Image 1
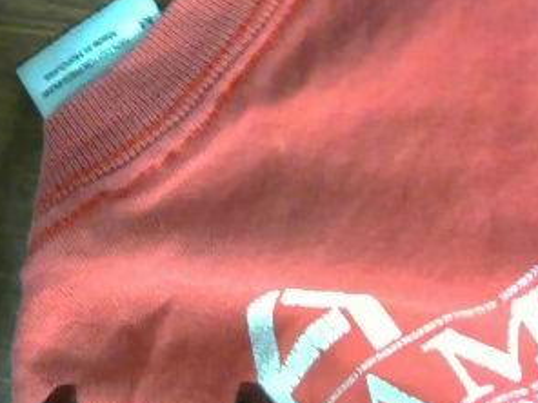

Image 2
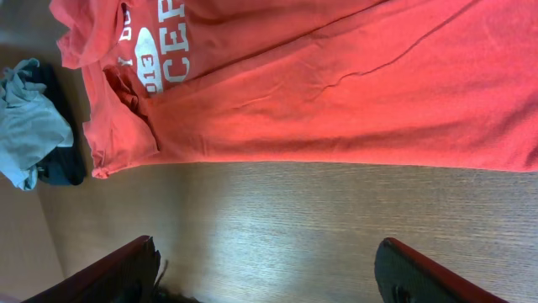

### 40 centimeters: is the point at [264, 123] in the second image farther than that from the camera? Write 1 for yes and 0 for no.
0

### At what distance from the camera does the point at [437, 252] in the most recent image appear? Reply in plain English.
The distance from the camera to the point at [437, 252] in the most recent image is 22.5 centimeters.

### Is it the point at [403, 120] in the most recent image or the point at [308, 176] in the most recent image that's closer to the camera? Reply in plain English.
The point at [403, 120] in the most recent image and the point at [308, 176] in the most recent image differ in depth, and the closer of them is the point at [403, 120] in the most recent image.

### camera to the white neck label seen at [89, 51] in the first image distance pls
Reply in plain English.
The depth at the white neck label seen at [89, 51] in the first image is 12.5 centimeters.

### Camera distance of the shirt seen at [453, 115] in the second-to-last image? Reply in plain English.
The depth of the shirt seen at [453, 115] in the second-to-last image is 13.4 centimeters.

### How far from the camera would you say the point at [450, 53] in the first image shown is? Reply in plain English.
Along the camera's viewing axis, the point at [450, 53] in the first image shown is 13.2 centimeters out.

